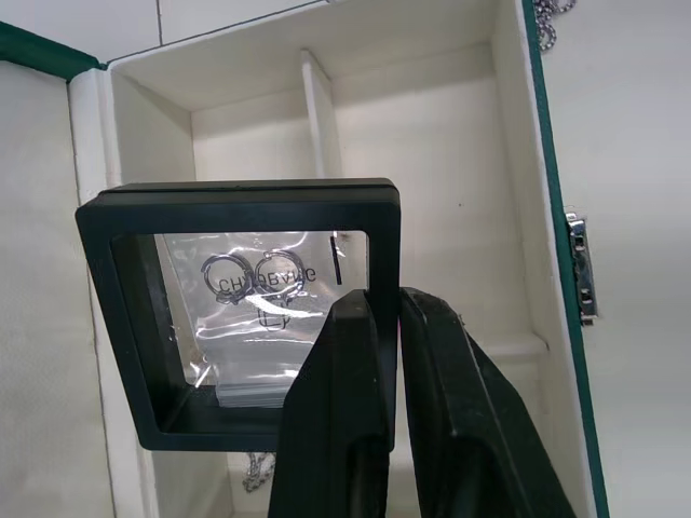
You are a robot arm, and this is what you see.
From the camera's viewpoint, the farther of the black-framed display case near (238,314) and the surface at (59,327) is the surface at (59,327).
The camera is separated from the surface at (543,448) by 5.8 centimeters.
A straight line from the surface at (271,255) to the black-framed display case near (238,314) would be 2.0 centimeters long.
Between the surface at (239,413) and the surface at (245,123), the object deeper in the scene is the surface at (245,123).
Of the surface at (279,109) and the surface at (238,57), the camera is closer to the surface at (238,57).
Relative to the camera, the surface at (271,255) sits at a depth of 10.6 centimeters.
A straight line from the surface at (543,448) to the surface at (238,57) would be 18.0 centimeters long.
